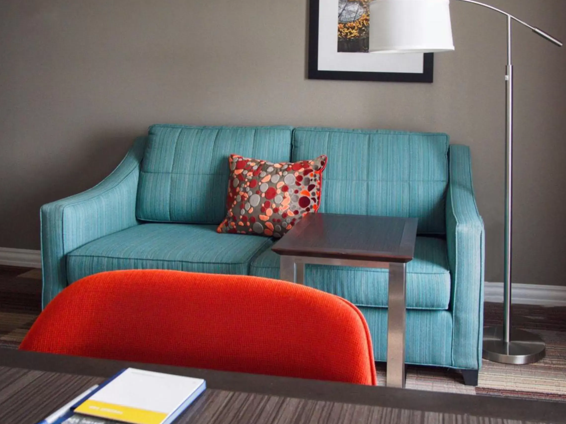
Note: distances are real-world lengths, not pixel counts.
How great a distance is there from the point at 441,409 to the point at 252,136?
2703mm

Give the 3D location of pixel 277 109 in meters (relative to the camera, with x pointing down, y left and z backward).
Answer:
(-0.53, 0.03, -3.62)

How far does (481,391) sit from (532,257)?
3.78 feet

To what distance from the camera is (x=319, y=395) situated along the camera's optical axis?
0.76 metres

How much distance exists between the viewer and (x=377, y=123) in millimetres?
3521

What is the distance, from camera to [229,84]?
365cm

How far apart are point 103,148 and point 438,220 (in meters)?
1.90

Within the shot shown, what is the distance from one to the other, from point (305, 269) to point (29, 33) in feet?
7.50

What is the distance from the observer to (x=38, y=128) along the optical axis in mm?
3968

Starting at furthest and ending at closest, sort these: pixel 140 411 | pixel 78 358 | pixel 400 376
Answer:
pixel 400 376 > pixel 78 358 > pixel 140 411

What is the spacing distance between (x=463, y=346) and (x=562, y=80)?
1515 millimetres

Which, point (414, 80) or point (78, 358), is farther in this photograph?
point (414, 80)

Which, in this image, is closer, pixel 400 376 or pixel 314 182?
pixel 400 376

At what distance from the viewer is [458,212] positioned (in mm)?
2600

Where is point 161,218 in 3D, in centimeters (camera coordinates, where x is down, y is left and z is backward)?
(3, 59, -338)

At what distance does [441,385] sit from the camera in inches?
101

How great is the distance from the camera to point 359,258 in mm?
2118

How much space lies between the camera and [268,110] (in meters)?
3.63

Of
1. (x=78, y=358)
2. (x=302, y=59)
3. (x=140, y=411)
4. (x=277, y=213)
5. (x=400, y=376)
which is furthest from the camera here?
(x=302, y=59)

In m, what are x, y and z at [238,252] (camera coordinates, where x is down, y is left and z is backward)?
(0.16, 0.18, -2.75)

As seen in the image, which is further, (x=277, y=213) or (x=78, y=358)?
(x=277, y=213)

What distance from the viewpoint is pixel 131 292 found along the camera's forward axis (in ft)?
3.36

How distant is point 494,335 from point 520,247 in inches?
26.1
